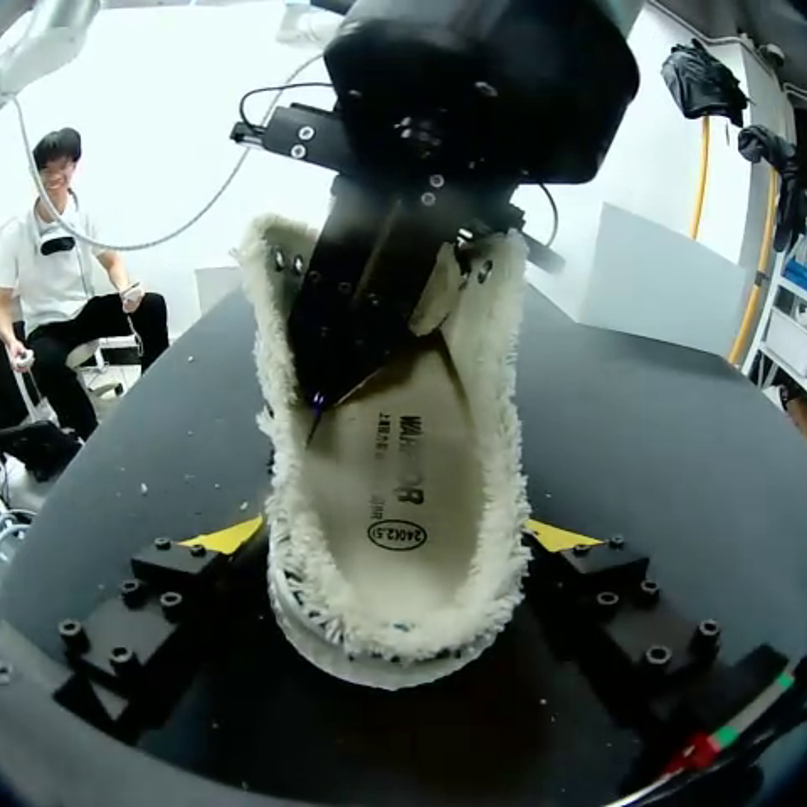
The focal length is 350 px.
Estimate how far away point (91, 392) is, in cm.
129.5
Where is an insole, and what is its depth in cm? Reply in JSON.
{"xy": [392, 463], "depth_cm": 12.9}
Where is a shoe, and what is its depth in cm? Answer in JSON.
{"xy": [399, 508], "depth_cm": 11.1}
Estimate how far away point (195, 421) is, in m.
0.172
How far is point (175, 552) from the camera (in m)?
0.068
